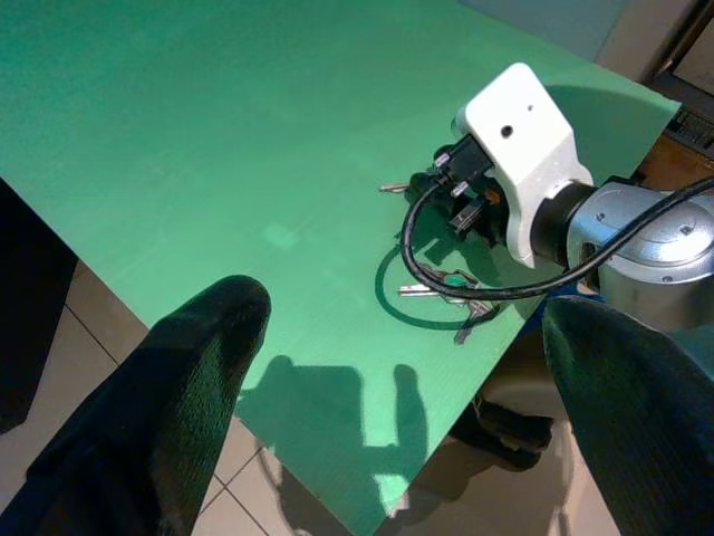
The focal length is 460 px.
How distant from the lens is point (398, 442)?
0.26 metres

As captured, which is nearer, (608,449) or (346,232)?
(608,449)

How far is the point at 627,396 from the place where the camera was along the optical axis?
0.240ft

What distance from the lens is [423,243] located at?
0.33 metres

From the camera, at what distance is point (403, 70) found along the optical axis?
1.385 ft

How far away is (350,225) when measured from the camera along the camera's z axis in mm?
329

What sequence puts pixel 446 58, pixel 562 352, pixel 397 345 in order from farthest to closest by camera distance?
pixel 446 58 → pixel 397 345 → pixel 562 352

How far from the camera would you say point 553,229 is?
9.65 inches

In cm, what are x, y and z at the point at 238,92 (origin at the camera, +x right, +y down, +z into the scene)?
(-10.9, -15.5, 39.6)

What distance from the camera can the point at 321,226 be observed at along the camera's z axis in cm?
32.7

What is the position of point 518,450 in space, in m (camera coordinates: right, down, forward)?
(0.260, 0.305, 0.765)

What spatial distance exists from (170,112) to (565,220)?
12.59 inches

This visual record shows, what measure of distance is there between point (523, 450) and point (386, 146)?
0.61 m

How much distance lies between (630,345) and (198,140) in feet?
1.17

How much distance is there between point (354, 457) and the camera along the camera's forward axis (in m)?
0.25

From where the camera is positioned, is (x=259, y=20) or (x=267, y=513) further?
(x=267, y=513)

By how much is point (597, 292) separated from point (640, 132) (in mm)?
235

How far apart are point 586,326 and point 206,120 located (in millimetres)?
362

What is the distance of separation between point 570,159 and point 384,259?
13.2 centimetres

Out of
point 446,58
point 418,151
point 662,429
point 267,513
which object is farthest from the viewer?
point 267,513

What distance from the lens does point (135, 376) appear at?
64 mm

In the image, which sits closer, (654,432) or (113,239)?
(654,432)

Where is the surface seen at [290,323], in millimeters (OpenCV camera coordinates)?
(-46, 34, 290)
